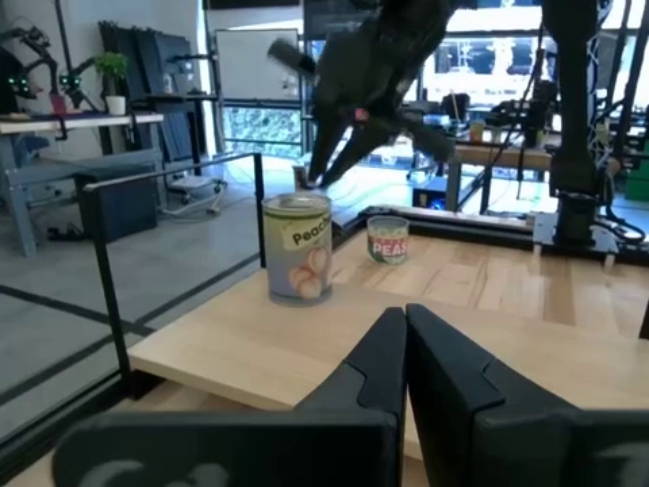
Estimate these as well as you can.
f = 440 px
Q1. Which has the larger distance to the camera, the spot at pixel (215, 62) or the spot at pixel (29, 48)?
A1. spot at pixel (215, 62)

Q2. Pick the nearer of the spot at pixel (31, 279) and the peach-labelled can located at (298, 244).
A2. peach-labelled can located at (298, 244)

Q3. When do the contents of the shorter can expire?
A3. Can't tell from the photo

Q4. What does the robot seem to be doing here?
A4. Apparently handling food cans

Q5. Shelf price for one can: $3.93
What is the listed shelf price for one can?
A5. The listed shelf price is $3.93 per can.

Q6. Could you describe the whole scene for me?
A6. Two cans, a taller one labelled for peaches and a shorter one labelled for peas, stand on light wooden surfaces in front of a dark gripper. Another dark robot arm reaches in from above. Behind them is a bright lab-like room with workbenches, a whiteboard, a potted plant and large windows.

